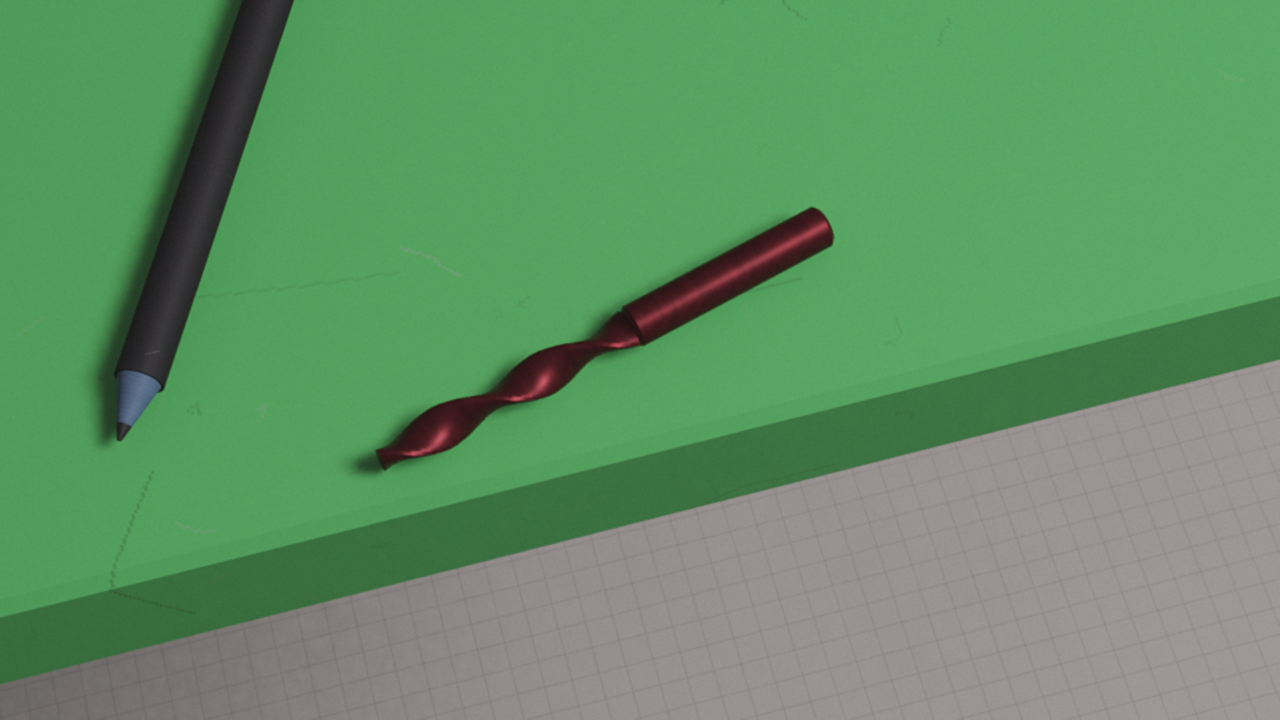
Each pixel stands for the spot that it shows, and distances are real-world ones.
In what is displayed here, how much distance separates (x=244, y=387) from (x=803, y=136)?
0.318ft

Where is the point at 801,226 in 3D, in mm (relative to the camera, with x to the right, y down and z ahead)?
(25, -21, 396)

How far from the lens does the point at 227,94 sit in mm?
407

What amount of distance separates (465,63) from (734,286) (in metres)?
0.06

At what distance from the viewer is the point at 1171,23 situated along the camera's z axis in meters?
0.42

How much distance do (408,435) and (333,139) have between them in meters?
0.06

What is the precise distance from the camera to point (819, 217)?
0.40 m

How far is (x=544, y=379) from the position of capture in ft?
1.27

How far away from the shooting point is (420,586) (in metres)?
1.22

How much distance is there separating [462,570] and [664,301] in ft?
2.78

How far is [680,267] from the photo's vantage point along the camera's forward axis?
401 millimetres

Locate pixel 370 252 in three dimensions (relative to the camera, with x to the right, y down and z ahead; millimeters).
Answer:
(-42, -17, 403)

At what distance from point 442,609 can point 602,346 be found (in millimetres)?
842

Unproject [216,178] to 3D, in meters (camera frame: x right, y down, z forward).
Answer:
(-0.066, -0.028, 0.402)

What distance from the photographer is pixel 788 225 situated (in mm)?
396

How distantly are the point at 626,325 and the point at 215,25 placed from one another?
89 millimetres

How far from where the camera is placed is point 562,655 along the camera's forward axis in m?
1.21

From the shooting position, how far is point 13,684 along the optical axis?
3.956ft
